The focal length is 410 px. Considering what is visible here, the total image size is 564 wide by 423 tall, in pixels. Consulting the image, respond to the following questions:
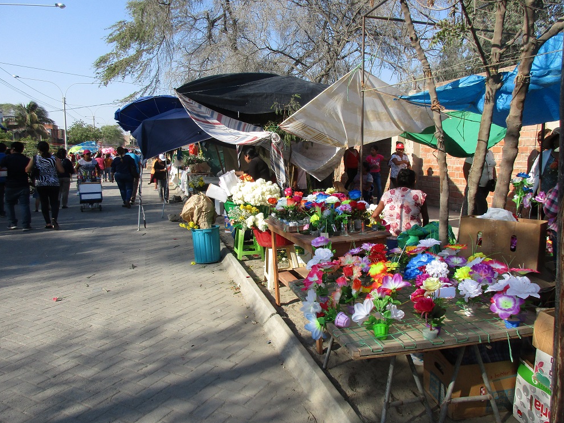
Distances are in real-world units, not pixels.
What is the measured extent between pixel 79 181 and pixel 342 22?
11329 millimetres

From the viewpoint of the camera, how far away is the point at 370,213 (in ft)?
16.7

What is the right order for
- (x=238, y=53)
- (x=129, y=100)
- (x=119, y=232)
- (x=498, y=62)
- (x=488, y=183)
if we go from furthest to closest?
(x=129, y=100), (x=238, y=53), (x=119, y=232), (x=488, y=183), (x=498, y=62)

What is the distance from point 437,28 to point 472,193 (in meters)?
2.06

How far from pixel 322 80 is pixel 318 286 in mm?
12074

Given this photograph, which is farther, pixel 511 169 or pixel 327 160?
pixel 327 160

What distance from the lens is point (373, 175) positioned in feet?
36.4

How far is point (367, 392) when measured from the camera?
3.10 m

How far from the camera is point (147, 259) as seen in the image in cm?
736

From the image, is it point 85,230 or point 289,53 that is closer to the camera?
point 85,230

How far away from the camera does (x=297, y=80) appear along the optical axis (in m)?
7.93

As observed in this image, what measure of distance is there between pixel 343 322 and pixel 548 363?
1.17 m

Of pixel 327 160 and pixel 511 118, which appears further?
pixel 327 160

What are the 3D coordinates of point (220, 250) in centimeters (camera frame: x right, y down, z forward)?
(-111, 71, 740)

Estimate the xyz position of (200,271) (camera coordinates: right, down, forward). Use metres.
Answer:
(-1.33, 0.97, 6.64)

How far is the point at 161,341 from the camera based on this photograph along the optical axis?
4106mm

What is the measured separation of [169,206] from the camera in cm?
1459

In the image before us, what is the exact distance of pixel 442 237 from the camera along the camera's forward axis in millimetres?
4423

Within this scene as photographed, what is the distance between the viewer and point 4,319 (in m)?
4.69

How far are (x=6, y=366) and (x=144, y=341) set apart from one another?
3.84 ft

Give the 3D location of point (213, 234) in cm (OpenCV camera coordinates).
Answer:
(-116, 39, 693)

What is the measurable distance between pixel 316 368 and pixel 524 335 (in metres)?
1.53

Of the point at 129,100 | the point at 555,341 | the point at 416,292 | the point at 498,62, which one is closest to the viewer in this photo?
the point at 555,341
